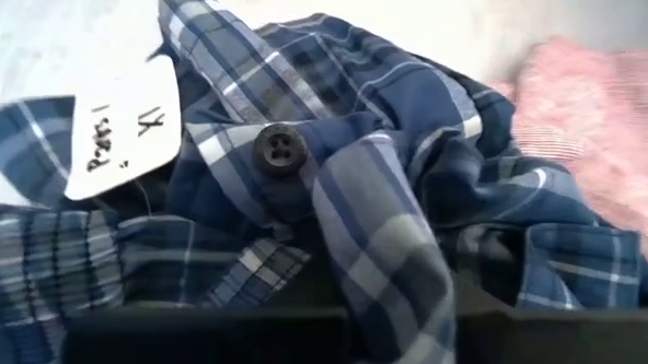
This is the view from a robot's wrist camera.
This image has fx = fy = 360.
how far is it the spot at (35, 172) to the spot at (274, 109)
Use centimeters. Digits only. 7.3
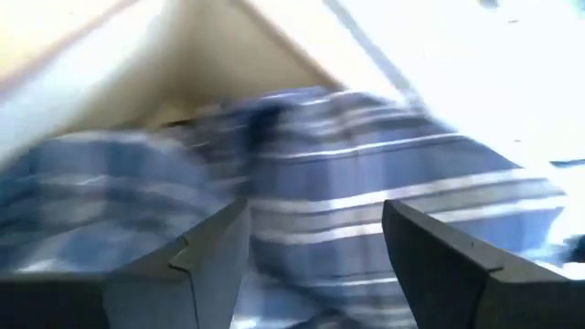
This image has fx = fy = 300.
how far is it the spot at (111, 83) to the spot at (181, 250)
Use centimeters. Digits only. 16.7
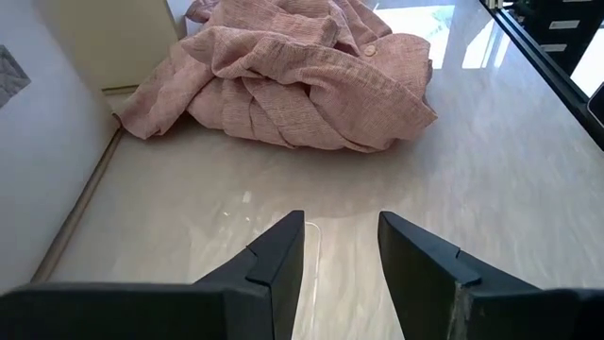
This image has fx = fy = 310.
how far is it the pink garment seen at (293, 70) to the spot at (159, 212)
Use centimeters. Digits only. 15.3
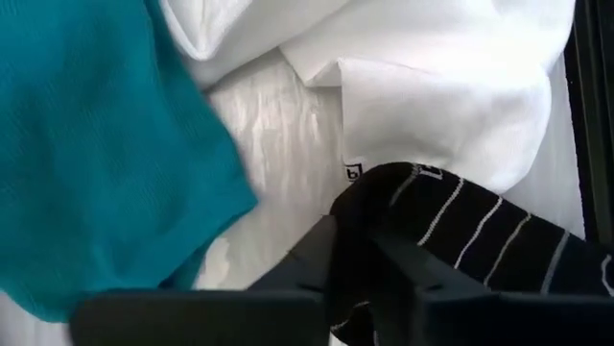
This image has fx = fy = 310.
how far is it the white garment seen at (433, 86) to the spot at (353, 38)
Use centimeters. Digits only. 3.3
